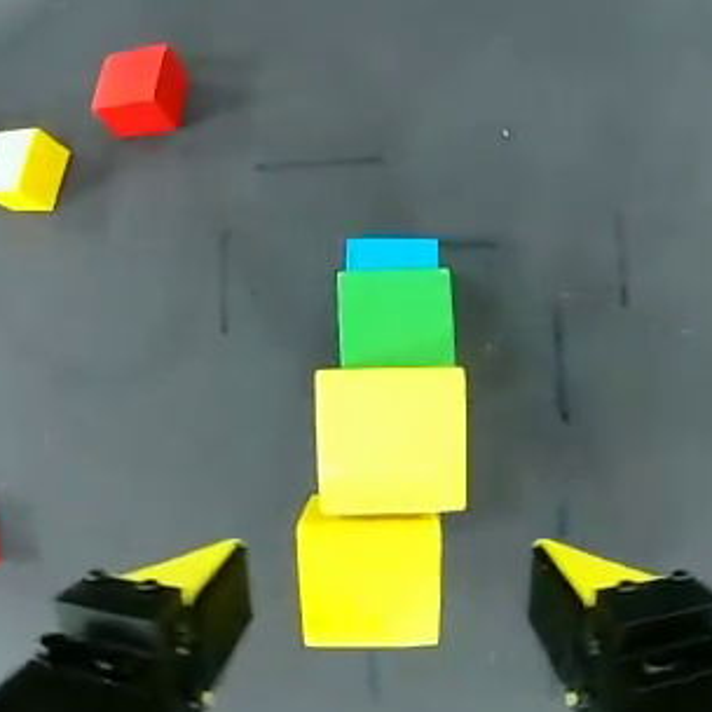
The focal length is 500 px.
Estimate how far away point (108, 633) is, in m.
0.062
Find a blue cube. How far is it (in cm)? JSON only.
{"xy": [387, 254], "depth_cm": 15.7}
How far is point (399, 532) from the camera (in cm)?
9.9
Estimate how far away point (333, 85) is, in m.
0.185
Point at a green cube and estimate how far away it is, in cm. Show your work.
Pixel: (394, 317)
Endpoints: (340, 318), (453, 318)
Size in pixels = 453 - 340 = 113 px
Physical size ~ 2.9 cm
Depth = focal length * physical size / size in pixels = 500 * 2.9 / 113 = 12.8 cm
